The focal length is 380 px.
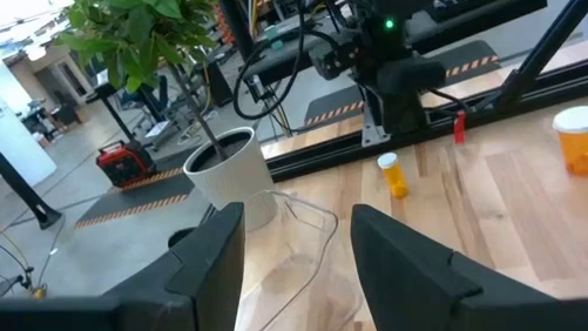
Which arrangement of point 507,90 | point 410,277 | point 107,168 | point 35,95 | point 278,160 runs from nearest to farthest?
point 410,277
point 507,90
point 278,160
point 107,168
point 35,95

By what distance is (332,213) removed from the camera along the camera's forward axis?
0.590 metres

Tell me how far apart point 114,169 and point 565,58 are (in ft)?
12.200

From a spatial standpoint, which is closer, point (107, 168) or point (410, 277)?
point (410, 277)

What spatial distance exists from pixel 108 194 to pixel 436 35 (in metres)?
3.727

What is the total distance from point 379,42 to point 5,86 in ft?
18.858

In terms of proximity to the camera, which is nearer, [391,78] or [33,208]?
[391,78]

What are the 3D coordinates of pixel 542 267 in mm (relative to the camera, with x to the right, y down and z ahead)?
(237, 97, 383)

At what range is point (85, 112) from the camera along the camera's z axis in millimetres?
5280

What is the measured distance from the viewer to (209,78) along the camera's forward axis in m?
4.437

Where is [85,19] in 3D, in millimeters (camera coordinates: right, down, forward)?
(-269, -188, 461)

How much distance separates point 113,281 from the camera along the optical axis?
237.7 cm

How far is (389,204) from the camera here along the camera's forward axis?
551 mm

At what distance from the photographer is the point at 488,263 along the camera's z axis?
0.409 meters

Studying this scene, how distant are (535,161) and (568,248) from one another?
5.85 inches

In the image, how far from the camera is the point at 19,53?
4.713 meters

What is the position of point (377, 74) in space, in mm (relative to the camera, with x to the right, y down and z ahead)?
(102, -112, 474)

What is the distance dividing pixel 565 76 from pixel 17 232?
4.840 m

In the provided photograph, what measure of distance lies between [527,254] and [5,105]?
5580mm

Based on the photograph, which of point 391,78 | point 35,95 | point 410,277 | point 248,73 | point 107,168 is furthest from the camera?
point 35,95

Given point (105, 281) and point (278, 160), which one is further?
point (105, 281)

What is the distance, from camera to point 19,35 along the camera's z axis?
4.626 meters

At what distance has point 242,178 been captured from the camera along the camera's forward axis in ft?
1.955
